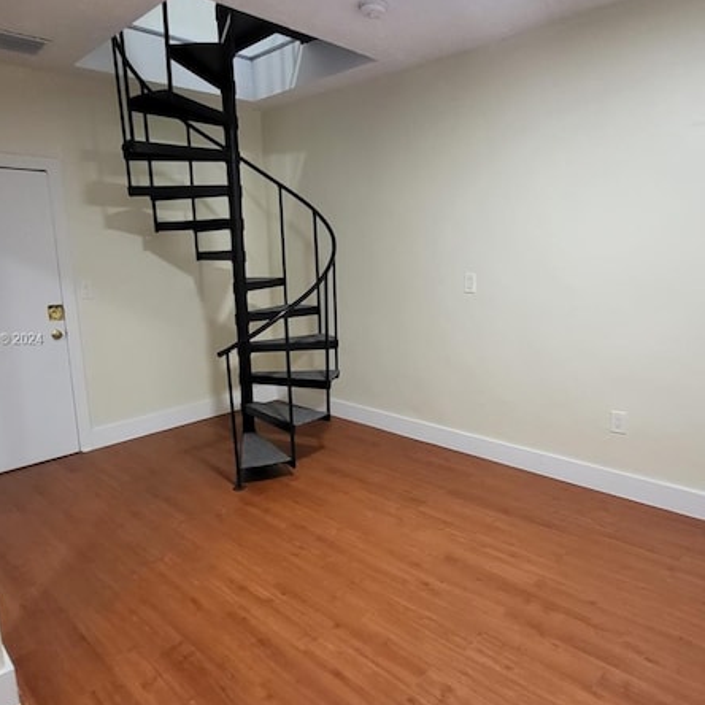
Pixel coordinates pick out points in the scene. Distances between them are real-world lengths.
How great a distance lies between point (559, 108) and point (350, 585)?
264 centimetres

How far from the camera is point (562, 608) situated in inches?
81.0

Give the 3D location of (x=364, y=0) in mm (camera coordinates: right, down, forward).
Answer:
(55, -1633, 2365)

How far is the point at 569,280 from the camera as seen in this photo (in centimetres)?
293

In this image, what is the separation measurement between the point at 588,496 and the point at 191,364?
3026 mm

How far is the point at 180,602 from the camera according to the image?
83.5 inches

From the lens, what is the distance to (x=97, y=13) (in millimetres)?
2420

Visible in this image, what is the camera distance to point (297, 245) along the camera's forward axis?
4.34m

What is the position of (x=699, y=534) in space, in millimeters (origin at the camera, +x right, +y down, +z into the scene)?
(1674, 874, 2540)

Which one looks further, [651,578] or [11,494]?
[11,494]

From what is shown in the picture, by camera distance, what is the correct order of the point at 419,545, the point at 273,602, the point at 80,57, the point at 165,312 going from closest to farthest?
1. the point at 273,602
2. the point at 419,545
3. the point at 80,57
4. the point at 165,312

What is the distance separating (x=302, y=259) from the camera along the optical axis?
4.33 metres

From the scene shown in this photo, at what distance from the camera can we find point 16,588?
225cm

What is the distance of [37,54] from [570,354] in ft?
11.6

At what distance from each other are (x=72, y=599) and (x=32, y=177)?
8.48 feet

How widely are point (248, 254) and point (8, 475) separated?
241 cm

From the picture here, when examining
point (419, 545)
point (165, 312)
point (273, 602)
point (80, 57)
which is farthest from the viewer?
point (165, 312)

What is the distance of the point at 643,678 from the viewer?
5.67 ft

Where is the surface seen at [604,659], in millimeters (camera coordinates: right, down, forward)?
(860, 1048, 1809)

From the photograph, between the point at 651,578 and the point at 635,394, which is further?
the point at 635,394

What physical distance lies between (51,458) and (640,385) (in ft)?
12.2

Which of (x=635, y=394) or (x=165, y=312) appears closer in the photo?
(x=635, y=394)

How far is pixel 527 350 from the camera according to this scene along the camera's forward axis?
3166mm
